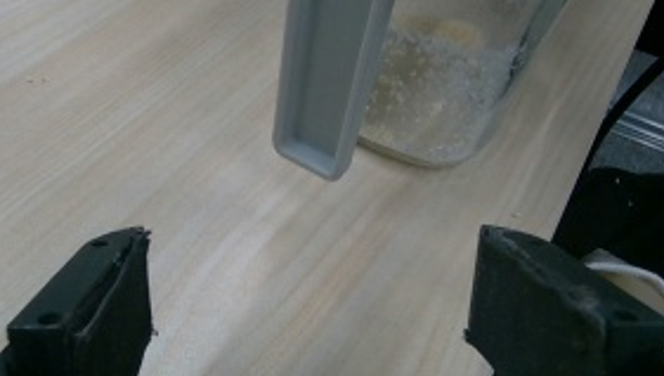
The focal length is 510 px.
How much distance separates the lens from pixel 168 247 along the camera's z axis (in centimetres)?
14.5

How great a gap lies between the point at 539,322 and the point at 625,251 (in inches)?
8.78

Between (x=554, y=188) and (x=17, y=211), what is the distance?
17.2cm

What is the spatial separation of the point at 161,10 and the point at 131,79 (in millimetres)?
47

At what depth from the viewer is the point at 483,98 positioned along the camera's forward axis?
0.156 metres

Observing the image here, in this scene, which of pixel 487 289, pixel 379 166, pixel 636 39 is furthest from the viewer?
pixel 636 39

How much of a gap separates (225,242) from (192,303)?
0.072 feet

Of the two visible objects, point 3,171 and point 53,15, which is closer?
point 3,171

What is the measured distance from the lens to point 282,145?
13.9cm

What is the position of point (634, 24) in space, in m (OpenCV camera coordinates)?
(0.134, -0.073, 0.252)

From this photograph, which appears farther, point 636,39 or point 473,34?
point 636,39

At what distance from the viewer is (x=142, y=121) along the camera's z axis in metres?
0.176

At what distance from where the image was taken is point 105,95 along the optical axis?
18.2cm

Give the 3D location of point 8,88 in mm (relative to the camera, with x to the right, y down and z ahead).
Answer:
(-119, -37, 178)

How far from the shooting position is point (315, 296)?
0.466 ft

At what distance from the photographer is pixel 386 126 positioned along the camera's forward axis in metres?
0.167

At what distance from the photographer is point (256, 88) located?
194 mm

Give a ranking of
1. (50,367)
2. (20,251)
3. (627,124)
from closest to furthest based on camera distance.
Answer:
1. (50,367)
2. (20,251)
3. (627,124)

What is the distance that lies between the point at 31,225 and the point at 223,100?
0.259ft

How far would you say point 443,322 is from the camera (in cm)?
14.3

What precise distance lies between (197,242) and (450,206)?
3.17 inches

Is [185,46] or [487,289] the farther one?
[185,46]

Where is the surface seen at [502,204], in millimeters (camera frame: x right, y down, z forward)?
(54, 6, 173)
